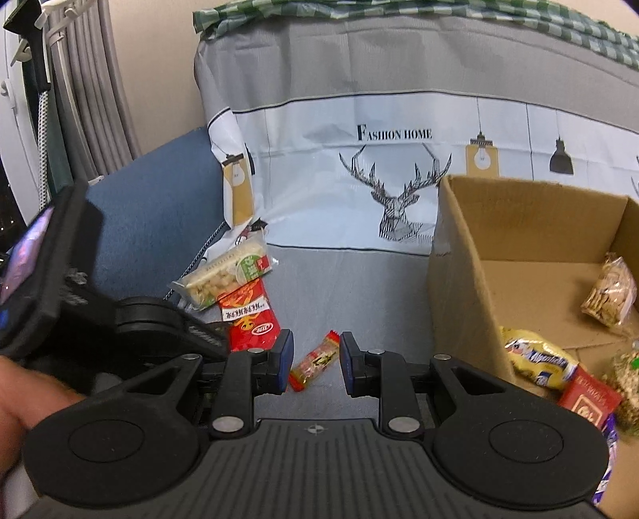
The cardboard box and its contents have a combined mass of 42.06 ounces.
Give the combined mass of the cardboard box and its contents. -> The cardboard box and its contents have a combined mass of 42.06 ounces.
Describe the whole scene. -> A black two-fingered gripper is in the foreground, with part of a hand and a dark device at the left. Several small snack packets lie on grey fabric printed with a deer head, near a blue cushion. On the right, an open cardboard box holds more wrapped snacks.
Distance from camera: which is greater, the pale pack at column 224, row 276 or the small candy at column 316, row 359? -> the pale pack
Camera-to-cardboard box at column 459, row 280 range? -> about 18.9 centimeters
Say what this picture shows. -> A black gripper faces a few packaged snacks lying on a grey fabric surface, next to an open cardboard box holding more packets.
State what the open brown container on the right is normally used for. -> Storing or carrying items
